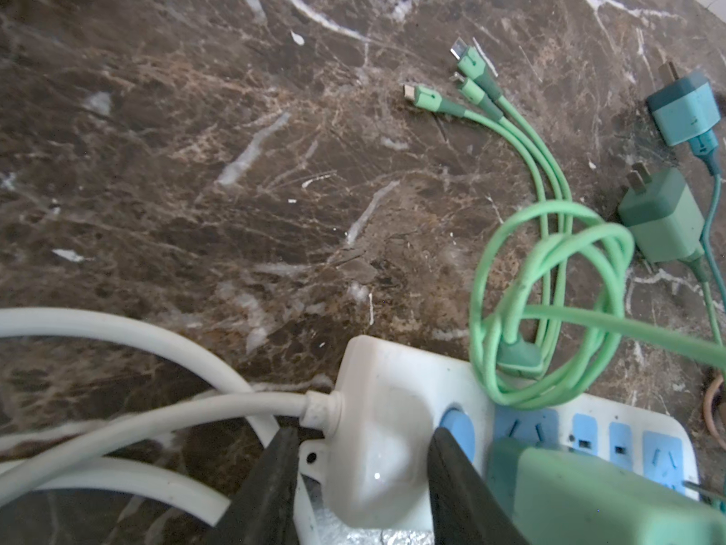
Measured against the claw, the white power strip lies right.
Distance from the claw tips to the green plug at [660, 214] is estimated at twenty-three centimetres.
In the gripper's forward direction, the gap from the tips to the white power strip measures one centimetre.
